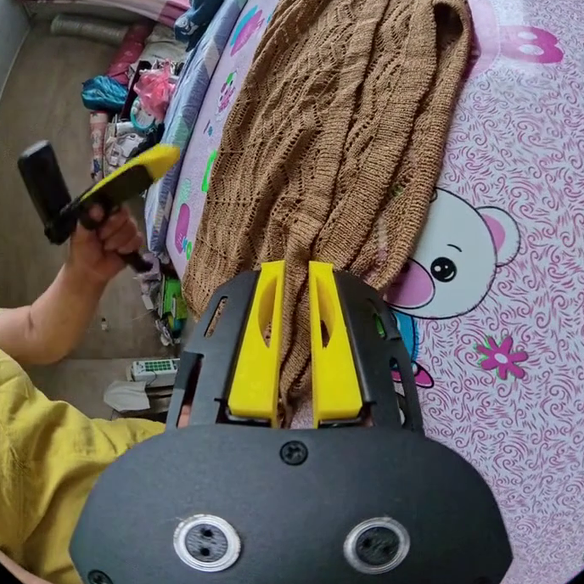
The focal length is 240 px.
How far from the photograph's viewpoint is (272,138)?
300 mm

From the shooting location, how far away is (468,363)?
0.521 feet

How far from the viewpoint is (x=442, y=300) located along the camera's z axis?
17.7cm

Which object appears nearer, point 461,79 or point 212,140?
point 461,79

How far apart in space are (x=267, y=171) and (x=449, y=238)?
234 mm

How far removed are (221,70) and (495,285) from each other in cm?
105.3

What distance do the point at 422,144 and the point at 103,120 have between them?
120.01 inches

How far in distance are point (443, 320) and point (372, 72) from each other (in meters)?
0.275

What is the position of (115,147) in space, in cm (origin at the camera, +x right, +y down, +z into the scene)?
(-149.4, -116.4, 143.2)

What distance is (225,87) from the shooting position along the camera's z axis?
1.899 feet

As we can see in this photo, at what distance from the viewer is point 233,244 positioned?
38.1 centimetres

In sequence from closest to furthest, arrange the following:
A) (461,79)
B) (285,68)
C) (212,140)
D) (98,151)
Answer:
(461,79) → (285,68) → (212,140) → (98,151)

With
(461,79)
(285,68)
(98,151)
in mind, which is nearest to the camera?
(461,79)

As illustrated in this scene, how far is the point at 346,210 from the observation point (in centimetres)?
22.8

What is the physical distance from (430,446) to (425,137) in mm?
227

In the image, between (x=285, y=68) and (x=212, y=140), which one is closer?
(x=285, y=68)

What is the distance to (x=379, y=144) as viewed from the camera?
197mm

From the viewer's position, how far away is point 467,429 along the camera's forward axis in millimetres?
153

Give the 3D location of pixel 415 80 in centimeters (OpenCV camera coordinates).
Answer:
(12.5, -20.5, 15.6)

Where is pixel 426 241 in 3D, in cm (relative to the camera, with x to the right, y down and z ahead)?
(11.7, -4.1, 18.5)

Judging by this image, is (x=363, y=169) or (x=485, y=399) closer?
(x=485, y=399)

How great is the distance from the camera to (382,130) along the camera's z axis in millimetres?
192

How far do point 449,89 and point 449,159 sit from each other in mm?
72
